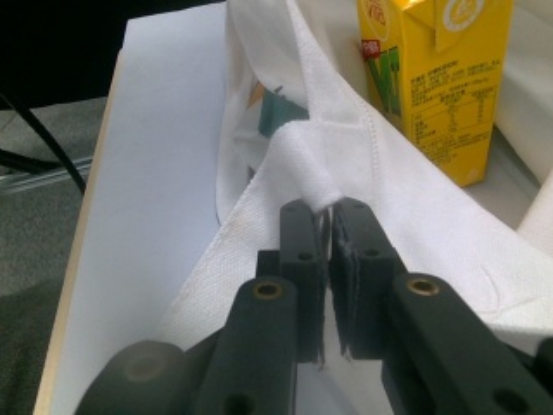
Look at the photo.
[request] Need depth of the surface at (178, 99) from the camera. Use inches.
[reply] 12.0
[request] What is the distance between the camera and the surface at (156, 249) in inches?
[reply] 8.3
[request] Where along the depth axis is the surface at (163, 284), counting from the camera in inches?
[reply] 7.7
